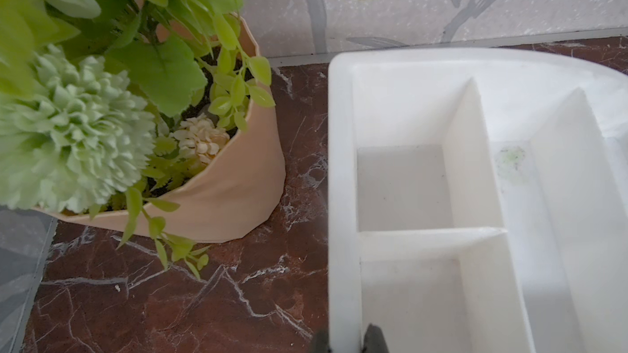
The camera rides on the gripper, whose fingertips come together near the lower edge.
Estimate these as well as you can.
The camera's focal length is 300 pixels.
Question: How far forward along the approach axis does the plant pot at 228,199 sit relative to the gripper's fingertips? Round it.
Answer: The plant pot at 228,199: 15cm.

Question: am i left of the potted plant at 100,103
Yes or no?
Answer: no

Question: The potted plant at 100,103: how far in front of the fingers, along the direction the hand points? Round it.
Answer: 5cm along the approach axis.

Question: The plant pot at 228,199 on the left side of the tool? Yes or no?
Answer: yes

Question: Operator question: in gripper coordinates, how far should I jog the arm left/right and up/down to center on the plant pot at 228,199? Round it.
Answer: The gripper should go 10cm to the left and 4cm down.

